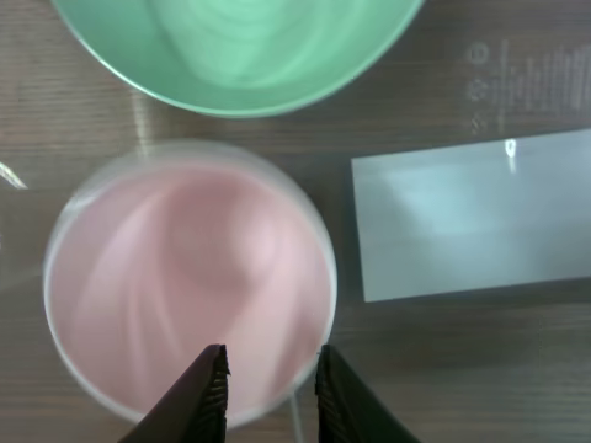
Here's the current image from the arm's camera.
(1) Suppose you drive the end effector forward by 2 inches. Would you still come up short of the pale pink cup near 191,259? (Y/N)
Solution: Y
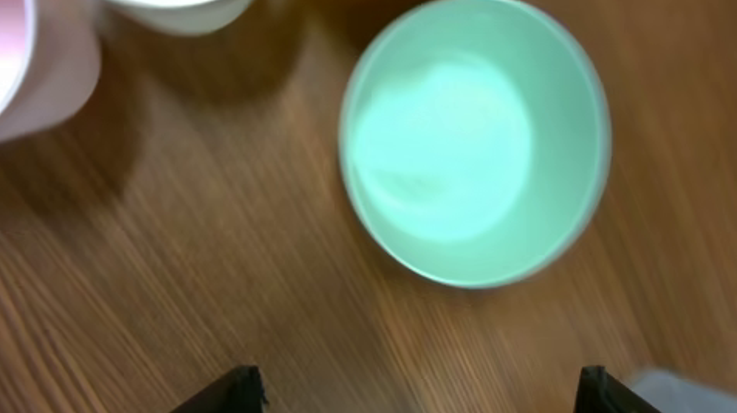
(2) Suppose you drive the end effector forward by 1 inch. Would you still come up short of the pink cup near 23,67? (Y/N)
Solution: Y
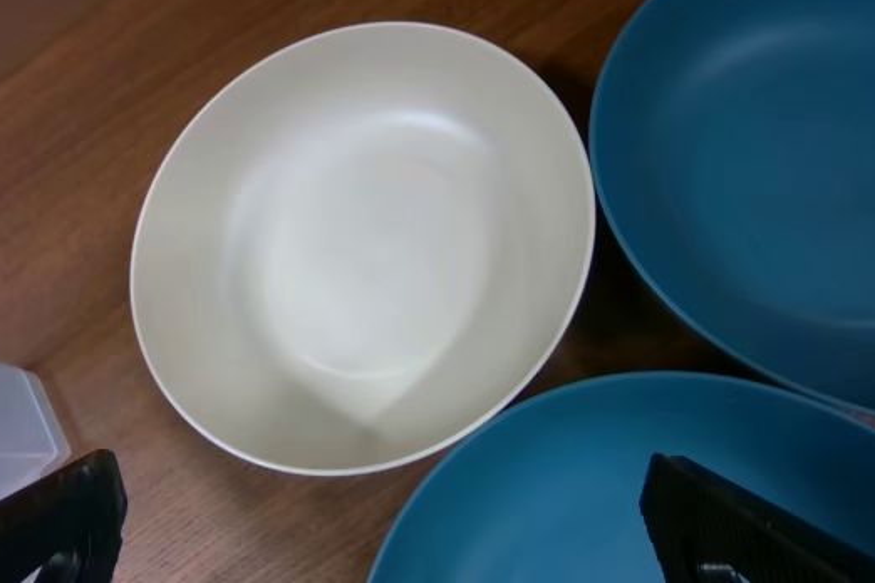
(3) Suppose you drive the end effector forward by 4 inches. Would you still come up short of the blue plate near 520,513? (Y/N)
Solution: N
